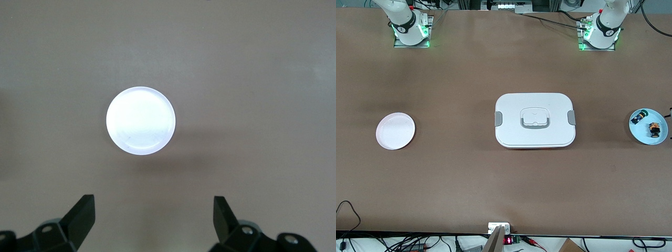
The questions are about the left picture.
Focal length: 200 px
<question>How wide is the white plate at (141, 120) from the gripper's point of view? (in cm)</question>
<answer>18.8 cm</answer>
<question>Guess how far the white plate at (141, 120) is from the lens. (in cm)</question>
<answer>56.0 cm</answer>
